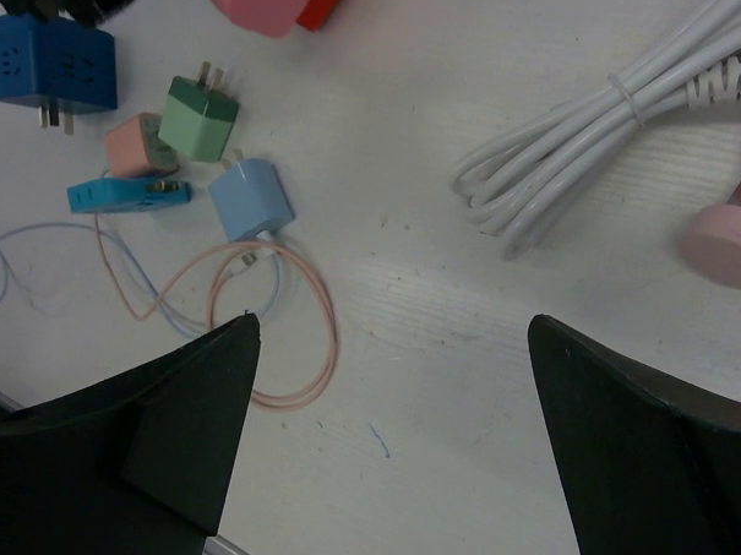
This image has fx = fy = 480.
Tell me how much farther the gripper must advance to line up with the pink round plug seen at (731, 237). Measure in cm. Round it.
About 4 centimeters

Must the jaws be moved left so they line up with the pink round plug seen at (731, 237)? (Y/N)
N

